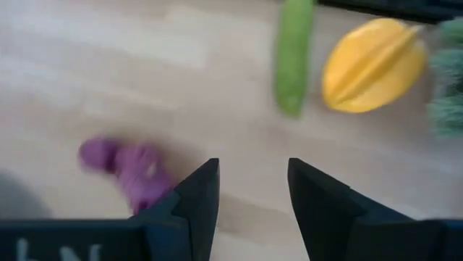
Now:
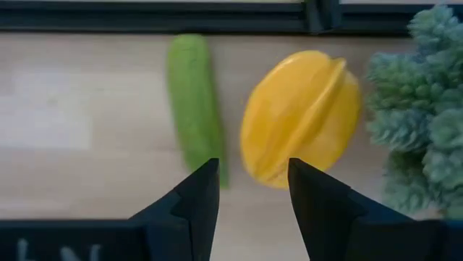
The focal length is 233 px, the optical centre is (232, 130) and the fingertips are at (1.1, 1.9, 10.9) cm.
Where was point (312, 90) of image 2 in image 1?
[384, 45]
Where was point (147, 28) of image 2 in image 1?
out of view
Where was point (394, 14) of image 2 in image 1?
out of view
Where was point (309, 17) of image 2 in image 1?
out of view
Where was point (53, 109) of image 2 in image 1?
[187, 36]
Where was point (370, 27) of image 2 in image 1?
[450, 14]
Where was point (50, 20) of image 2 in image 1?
out of view
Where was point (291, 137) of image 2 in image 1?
[361, 73]
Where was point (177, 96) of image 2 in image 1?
[280, 42]
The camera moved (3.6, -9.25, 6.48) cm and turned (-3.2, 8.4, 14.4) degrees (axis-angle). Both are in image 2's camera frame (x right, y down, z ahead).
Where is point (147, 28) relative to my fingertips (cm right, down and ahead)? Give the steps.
In image 1: out of view, so can't triangulate
Estimated depth ~ 18.8 cm
Right of the camera = (x - centre x) * depth / focal length = (147 - 232) * 18.8 / 233 = -6.9 cm
Down from the camera = (y - centre y) * depth / focal length = (28 - 130) * 18.8 / 233 = -8.2 cm
Offset = (right, down, depth) - fingertips = (-6.9, -8.2, 18.8) - (1.1, 1.9, 10.9) = (-8.0, -10.1, 7.9) cm
Between the fingers? no
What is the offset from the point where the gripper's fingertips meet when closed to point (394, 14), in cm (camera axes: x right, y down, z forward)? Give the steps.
In image 1: out of view, so can't triangulate
Estimated depth ~ 18.3 cm
Right of the camera ~ 13.0 cm
Down from the camera ~ -9.2 cm
Offset = (right, down, depth) - fingertips = (13.0, -9.2, 18.3) - (1.1, 1.9, 10.9) = (11.9, -11.1, 7.4) cm
Between the fingers? no
